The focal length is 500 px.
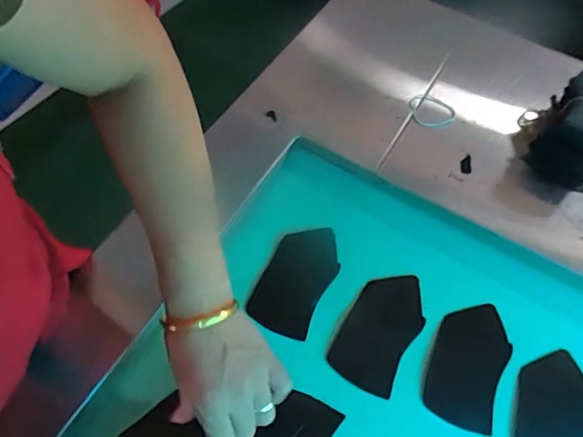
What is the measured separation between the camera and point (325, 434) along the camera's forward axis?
45.6cm

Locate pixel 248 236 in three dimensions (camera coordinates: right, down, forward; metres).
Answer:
(-0.049, 0.020, 0.583)

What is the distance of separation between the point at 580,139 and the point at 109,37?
19.84 inches

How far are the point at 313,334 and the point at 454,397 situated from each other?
0.153 metres

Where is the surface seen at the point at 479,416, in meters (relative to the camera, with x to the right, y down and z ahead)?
(0.183, 0.193, 0.483)

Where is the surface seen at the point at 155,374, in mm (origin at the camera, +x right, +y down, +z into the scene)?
(-128, 147, 488)

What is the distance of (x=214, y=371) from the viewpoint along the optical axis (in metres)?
0.405

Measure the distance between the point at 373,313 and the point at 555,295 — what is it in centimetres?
19.9

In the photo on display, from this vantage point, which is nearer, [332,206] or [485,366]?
[485,366]

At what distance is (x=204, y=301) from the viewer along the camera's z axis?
1.324 feet

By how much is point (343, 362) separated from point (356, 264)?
111 mm

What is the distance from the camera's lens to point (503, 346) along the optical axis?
508 millimetres

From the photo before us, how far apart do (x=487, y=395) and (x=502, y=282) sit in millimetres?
125

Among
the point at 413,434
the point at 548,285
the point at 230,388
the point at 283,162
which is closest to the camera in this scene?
the point at 230,388

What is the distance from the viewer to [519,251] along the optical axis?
557 millimetres

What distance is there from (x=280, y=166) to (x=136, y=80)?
0.268 m

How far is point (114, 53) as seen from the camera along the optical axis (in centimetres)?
34.8

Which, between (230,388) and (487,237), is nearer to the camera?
(230,388)

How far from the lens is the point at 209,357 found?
0.406 m

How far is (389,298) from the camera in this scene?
537mm

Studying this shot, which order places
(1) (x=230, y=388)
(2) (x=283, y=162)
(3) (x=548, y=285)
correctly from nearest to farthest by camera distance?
(1) (x=230, y=388)
(3) (x=548, y=285)
(2) (x=283, y=162)

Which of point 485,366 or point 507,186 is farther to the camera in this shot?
point 507,186

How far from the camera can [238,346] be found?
1.378 feet
